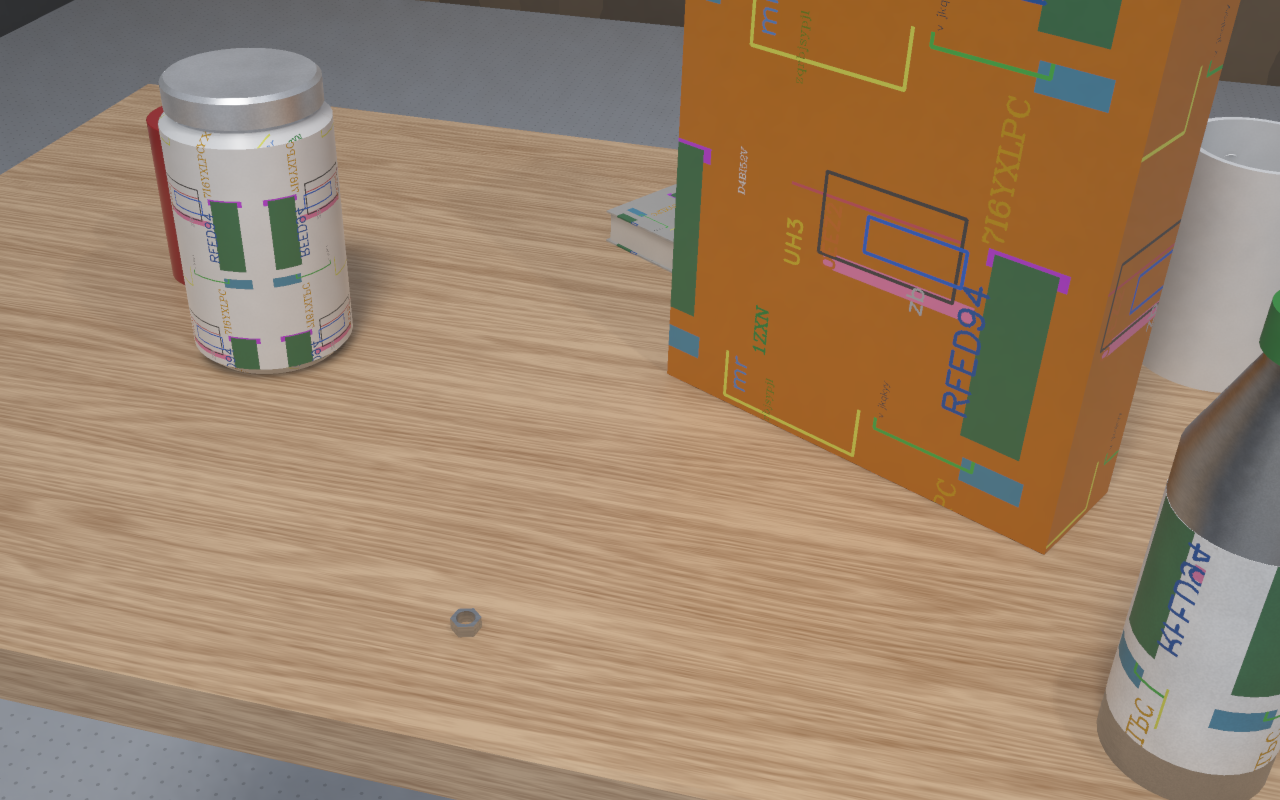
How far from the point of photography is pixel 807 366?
57.2 cm

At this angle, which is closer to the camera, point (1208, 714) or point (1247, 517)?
point (1247, 517)

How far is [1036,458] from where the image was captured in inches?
20.21

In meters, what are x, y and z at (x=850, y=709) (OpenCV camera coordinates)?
(0.071, 0.104, 0.457)

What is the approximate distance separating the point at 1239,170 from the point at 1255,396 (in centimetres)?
25.0

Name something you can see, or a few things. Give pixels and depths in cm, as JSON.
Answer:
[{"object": "nut", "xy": [466, 617], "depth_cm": 48.7}, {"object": "mug", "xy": [1222, 259], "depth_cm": 60.3}]

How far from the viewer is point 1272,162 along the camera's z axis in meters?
0.635

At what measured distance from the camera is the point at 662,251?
0.721 metres

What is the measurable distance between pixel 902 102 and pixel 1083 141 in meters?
0.069

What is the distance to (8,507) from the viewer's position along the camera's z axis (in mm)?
535

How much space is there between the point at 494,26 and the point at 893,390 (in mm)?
3644

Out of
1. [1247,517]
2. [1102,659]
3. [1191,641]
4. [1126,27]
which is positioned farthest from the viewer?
[1102,659]

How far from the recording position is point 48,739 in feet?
5.379

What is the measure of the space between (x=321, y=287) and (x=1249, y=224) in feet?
1.340

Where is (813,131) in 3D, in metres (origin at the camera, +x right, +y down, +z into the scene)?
(0.067, -0.103, 0.522)

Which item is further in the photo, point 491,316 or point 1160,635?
point 491,316

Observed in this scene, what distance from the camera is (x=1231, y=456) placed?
0.374m

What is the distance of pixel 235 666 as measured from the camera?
0.466 meters
